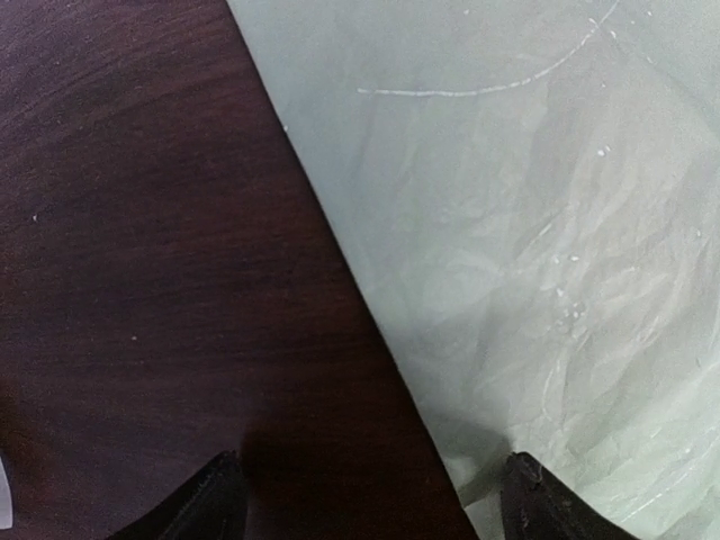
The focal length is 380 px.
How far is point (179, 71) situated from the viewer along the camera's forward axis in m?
0.109

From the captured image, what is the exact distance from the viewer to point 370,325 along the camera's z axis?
98 millimetres

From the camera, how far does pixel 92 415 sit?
100mm

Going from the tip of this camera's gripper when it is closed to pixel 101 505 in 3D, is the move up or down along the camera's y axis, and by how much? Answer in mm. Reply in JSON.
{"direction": "down", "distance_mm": 29}

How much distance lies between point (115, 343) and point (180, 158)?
63mm

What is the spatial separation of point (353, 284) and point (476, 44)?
0.086 m

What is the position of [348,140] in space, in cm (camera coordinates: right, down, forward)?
(-0.6, -4.0, 10.2)

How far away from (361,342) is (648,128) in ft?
0.387

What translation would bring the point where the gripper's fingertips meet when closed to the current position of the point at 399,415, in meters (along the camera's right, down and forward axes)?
(0.007, -0.017, 0.003)

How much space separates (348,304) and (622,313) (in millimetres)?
79

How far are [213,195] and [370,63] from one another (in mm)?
62

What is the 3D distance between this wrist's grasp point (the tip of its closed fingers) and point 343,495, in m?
0.011

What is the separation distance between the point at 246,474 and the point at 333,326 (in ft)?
0.168

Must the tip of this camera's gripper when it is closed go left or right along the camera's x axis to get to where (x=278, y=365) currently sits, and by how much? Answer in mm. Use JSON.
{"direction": "left", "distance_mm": 26}

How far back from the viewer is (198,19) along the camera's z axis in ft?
0.364

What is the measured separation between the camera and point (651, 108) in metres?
0.098

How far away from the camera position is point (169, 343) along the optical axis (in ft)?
0.330

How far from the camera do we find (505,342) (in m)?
0.094

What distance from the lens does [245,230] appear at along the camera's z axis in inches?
4.02

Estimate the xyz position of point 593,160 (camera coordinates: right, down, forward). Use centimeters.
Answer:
(6.8, -3.7, 9.7)

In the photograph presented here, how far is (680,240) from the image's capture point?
0.094 m

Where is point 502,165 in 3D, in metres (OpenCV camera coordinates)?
(0.037, -0.032, 0.098)
